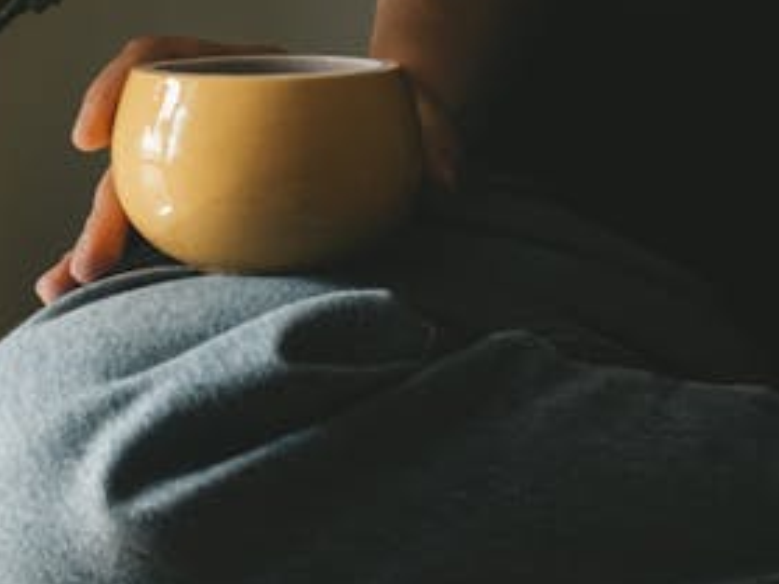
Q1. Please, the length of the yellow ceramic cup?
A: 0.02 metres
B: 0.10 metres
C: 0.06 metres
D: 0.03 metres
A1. B

